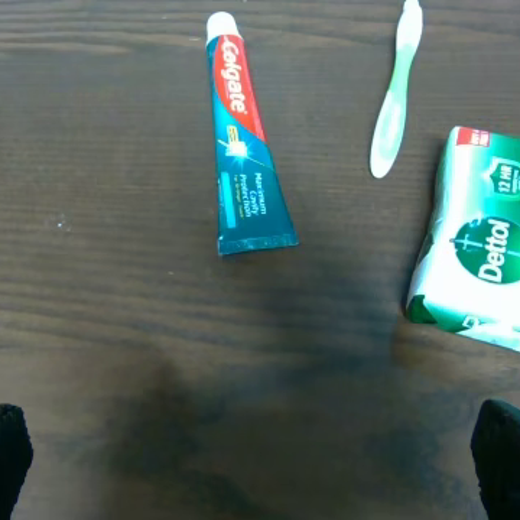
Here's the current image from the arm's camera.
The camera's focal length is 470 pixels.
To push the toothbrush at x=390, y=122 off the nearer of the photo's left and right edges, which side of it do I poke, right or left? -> left
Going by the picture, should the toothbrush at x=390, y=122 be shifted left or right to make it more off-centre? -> right
